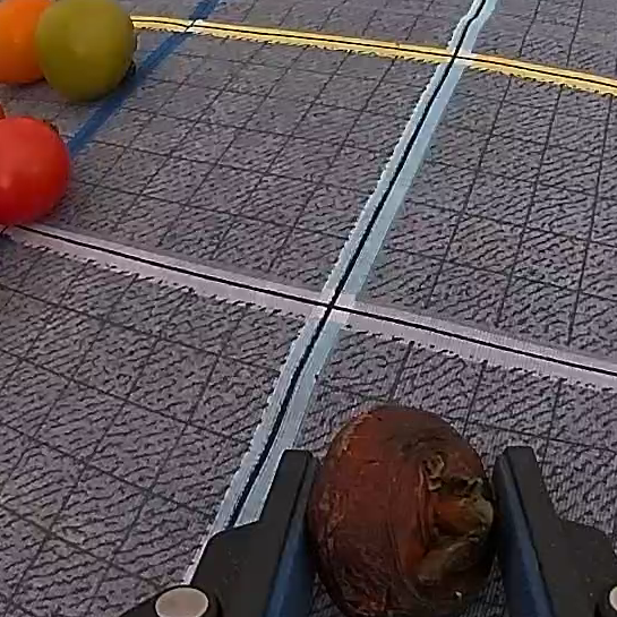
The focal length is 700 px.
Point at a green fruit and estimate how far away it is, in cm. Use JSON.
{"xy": [83, 33], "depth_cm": 19.4}
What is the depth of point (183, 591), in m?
0.074
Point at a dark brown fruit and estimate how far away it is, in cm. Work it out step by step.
Location: (403, 513)
Endpoints: (308, 514), (493, 514)
Span in pixels = 493 − 308 = 185 px
Real span ≈ 2.6 cm
Distance from the camera = focal length × real span / span in pixels = 700 × 2.6 / 185 = 9.8 cm
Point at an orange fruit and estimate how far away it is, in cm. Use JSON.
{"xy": [1, 48], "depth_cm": 20.7}
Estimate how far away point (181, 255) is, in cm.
16.7
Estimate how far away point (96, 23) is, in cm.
19.6
